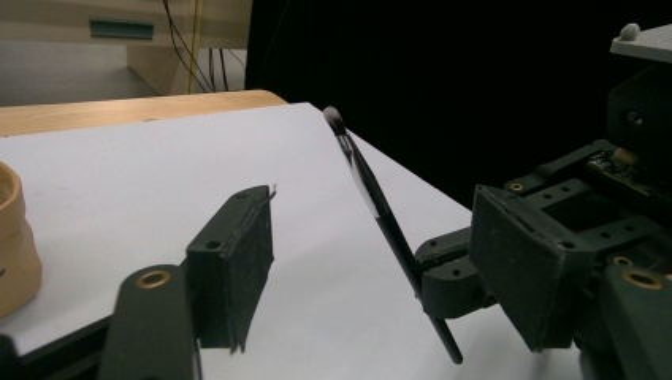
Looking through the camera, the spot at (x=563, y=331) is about 2.8 inches away.
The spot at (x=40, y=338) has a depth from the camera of 7.7 inches.
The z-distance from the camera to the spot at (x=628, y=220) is 5.3 inches.
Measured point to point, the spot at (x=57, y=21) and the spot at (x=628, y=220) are 60.6 inches apart.
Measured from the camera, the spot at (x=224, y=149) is 16.1 inches away.
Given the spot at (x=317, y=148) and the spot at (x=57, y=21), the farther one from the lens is the spot at (x=57, y=21).
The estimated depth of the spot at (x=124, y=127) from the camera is 15.1 inches.
